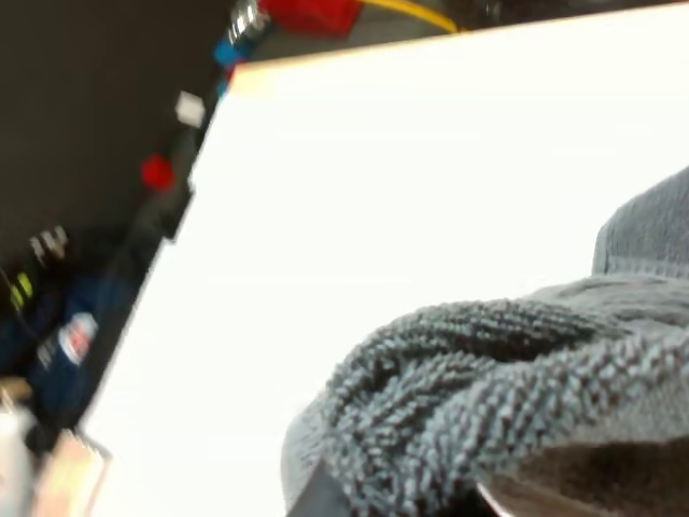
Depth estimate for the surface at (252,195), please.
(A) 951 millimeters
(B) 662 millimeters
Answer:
B
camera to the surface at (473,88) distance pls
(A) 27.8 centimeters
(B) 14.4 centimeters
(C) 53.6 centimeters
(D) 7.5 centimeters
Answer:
C
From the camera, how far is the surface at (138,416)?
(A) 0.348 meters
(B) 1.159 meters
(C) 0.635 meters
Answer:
C
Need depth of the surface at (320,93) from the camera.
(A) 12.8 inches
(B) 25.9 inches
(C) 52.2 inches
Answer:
B
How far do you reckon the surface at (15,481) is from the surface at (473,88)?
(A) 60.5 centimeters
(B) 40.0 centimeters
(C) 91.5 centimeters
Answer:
A
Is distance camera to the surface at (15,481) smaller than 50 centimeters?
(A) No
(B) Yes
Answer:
A
